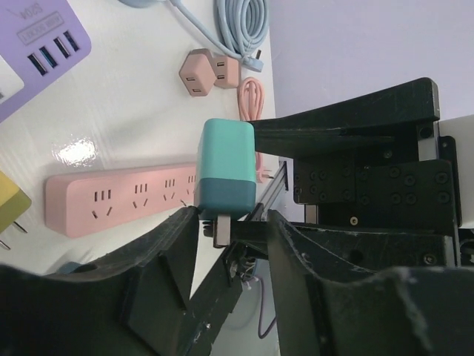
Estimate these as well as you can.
Prompt: Someone ordered these by distance from the lens, farthest first: the pink power strip at (86, 203), then the teal plug at (226, 185). Is that wrong or correct?
Response: correct

Prompt: To grab the pink power strip at (86, 203) from the side while staying clear of the teal plug at (226, 185), approach from its right or left side, camera's view?
Response: left

Prompt: If a tool must reach the yellow plug at (15, 202) from the side facing the teal plug at (226, 185), is that left or right, from the camera's view?
Response: right

Prompt: Which of the teal plug at (226, 185) or the pink power strip at (86, 203) could a straight wire from the camera reach only using the longer length?
Response: the pink power strip

Prompt: Would shifting the gripper to the left, as the camera sees it, shrink its sideways misalignment with the yellow plug at (15, 202)?
Response: yes

